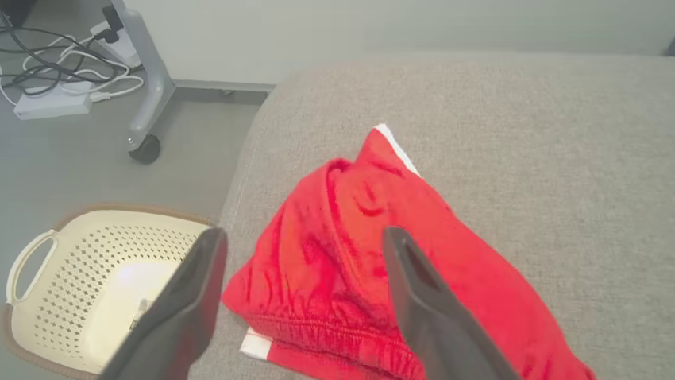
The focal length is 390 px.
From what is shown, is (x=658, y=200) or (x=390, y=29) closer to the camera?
(x=658, y=200)

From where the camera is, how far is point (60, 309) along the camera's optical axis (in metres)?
0.565

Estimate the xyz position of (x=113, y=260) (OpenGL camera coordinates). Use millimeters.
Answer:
(-369, -117, -627)

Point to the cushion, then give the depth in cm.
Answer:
(638, 224), 25.8 cm

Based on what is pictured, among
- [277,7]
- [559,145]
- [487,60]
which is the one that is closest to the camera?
[559,145]

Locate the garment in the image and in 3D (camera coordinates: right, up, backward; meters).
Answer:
(360, 288), at (0.011, -0.049, -0.195)

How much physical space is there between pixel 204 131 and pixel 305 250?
692mm

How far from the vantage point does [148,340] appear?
2.65 inches

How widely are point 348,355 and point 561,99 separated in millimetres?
277

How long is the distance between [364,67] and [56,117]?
0.879 metres

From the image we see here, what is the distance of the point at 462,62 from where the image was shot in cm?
39.2

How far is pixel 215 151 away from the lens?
0.802 meters

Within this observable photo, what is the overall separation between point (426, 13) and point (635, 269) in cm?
53.4

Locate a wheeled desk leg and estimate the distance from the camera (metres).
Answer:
(145,106), 0.807 metres

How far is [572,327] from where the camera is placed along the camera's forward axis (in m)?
0.223

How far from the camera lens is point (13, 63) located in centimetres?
103.2

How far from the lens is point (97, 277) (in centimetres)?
61.4

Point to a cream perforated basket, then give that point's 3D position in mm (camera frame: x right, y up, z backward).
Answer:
(75,288), at (-411, -156, -588)

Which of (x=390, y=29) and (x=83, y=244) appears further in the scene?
(x=390, y=29)

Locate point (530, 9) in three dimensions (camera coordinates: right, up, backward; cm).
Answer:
(30.1, 28.2, -62.4)

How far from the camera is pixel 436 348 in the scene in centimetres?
7.2
